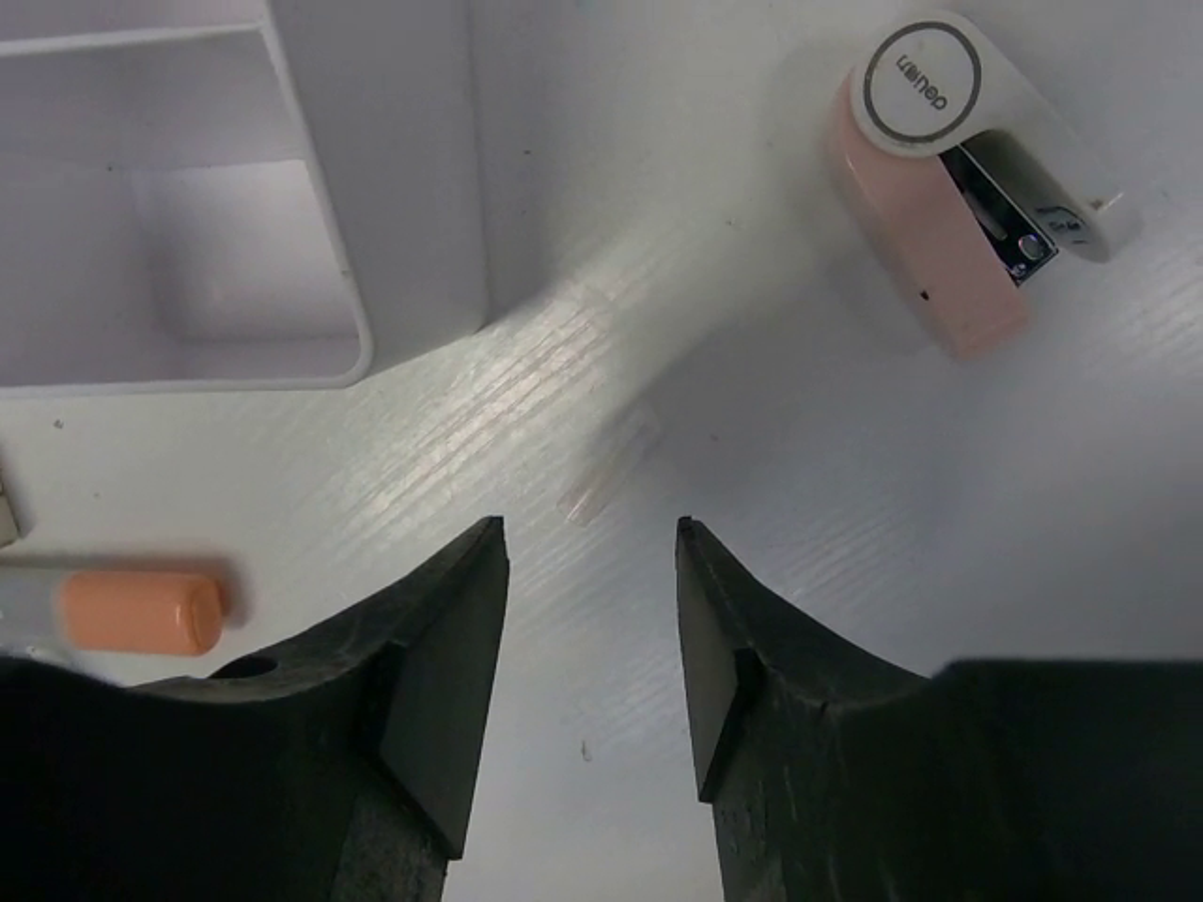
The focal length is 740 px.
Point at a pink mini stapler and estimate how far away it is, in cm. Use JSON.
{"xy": [967, 173], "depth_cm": 14.4}
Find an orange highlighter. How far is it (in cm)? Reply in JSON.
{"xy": [78, 609], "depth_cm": 20.4}
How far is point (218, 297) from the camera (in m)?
0.19
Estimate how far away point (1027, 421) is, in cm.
17.2
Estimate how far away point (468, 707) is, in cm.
11.5
